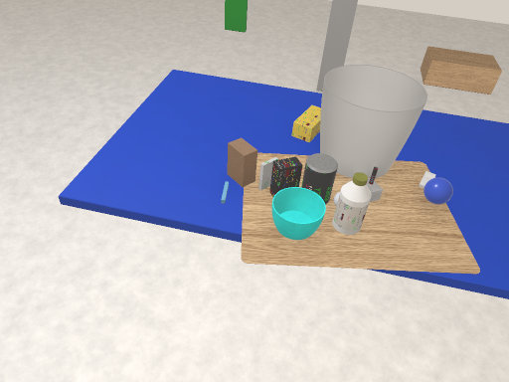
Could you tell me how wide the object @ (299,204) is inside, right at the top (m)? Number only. 0.11
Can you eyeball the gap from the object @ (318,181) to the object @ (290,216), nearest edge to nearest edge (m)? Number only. 0.02
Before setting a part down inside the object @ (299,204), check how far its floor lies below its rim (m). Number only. 0.06
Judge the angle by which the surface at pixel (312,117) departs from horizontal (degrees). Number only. 1
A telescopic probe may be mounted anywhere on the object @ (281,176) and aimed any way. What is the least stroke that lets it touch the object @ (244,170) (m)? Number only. 0.05
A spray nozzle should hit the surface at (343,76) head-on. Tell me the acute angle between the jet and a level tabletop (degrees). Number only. 4
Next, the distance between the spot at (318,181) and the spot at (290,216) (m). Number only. 0.10
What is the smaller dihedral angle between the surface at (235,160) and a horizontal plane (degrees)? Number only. 90
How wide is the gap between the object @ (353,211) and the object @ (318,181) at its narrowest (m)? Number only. 0.04
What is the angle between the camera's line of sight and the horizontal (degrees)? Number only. 41
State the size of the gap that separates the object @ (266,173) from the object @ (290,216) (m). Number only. 0.08
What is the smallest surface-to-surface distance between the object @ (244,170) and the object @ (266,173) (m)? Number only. 0.03
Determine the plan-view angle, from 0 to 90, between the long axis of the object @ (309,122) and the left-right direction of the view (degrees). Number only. 59
